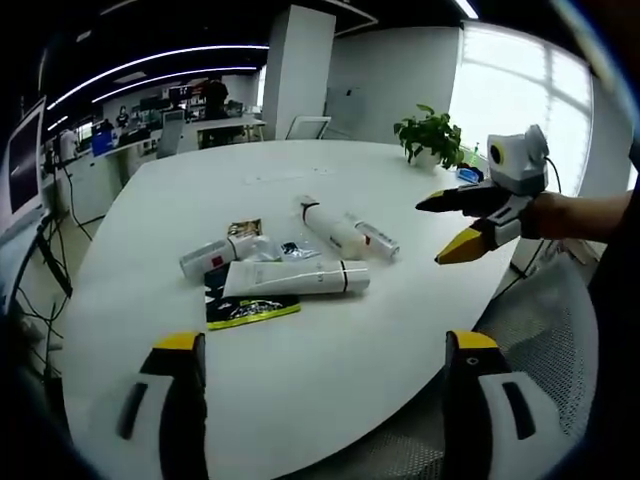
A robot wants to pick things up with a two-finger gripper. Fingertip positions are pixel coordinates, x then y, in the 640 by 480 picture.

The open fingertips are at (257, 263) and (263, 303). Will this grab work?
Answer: Yes

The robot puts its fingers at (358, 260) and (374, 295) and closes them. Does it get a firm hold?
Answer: No

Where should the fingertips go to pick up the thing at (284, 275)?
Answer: [[257, 309], [262, 260]]

